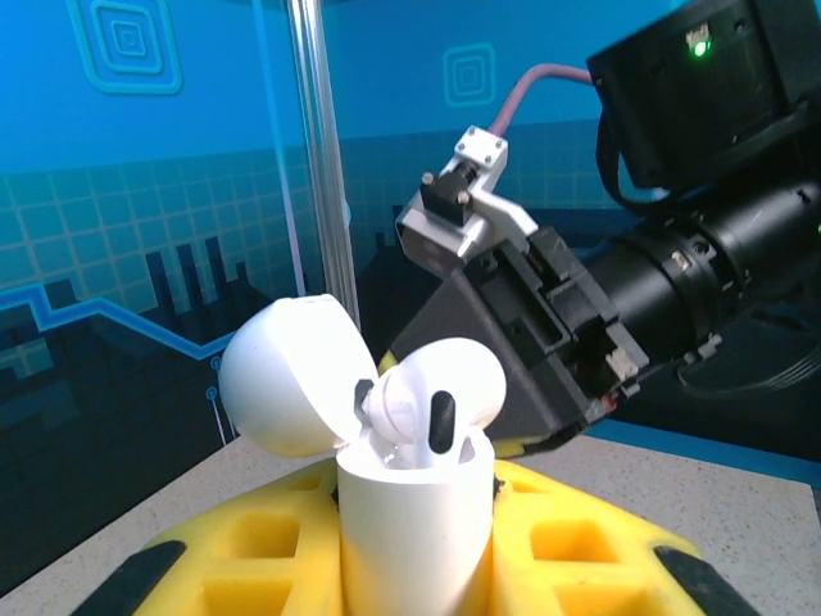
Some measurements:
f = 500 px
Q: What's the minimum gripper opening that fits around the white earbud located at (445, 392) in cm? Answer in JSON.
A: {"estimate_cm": 1.4}
